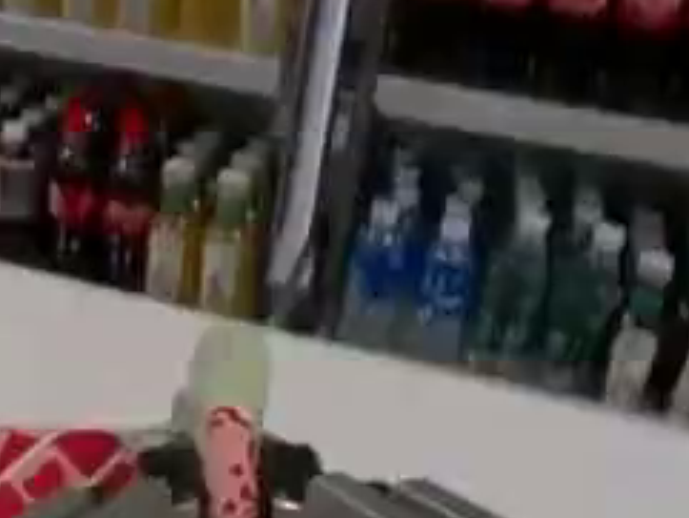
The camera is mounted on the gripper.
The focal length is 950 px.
Say which is more distant from the camera: pixel (244, 167) or pixel (333, 70). pixel (244, 167)
How far back from the lens is pixel (164, 279)? Give it in inches. Just the number. 46.8
How far from the camera would you say pixel (298, 253) is? Give it in inches. Just the number. 41.5
